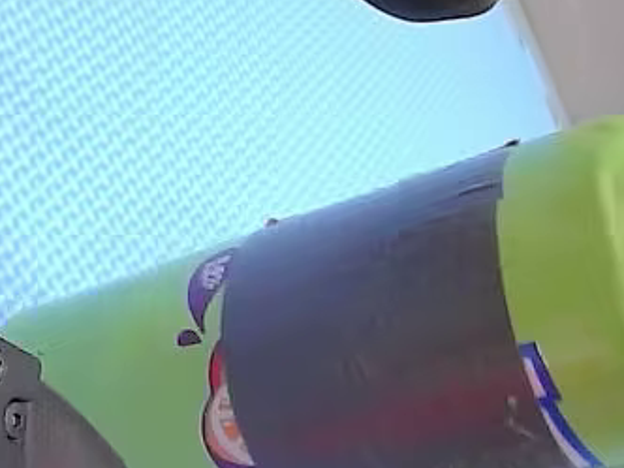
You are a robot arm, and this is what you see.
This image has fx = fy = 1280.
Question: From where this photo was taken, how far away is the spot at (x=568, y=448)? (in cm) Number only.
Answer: 18.2

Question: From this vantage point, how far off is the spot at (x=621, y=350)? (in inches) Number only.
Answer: 6.8

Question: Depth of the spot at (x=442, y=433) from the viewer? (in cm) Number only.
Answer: 18.7

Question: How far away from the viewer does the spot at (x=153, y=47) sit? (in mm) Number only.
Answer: 337

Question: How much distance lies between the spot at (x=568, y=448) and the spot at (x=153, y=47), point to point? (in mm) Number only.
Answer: 192

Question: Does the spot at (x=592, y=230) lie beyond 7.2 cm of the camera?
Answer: yes

